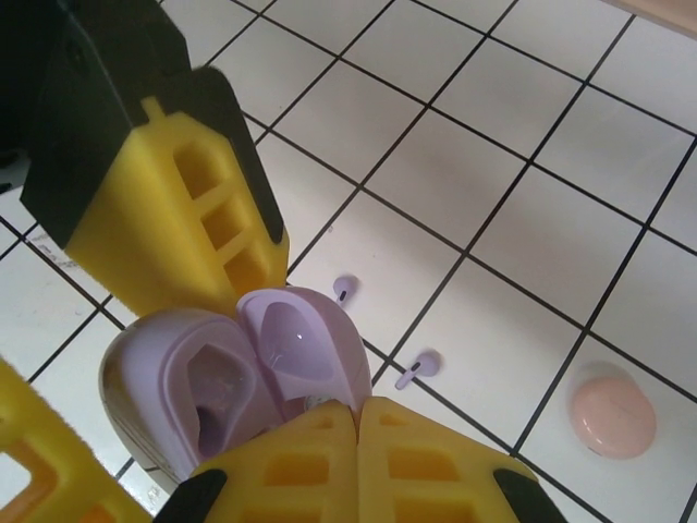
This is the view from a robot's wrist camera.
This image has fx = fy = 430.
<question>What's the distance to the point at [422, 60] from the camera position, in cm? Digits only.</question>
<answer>40</answer>
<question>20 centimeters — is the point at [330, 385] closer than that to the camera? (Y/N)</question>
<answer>Y</answer>
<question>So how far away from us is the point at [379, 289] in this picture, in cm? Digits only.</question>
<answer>32</answer>
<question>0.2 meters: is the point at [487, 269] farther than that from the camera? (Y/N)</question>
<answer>Y</answer>
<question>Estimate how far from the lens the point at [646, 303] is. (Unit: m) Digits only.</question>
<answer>0.31</answer>
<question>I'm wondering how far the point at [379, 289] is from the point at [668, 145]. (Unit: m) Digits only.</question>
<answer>0.27</answer>
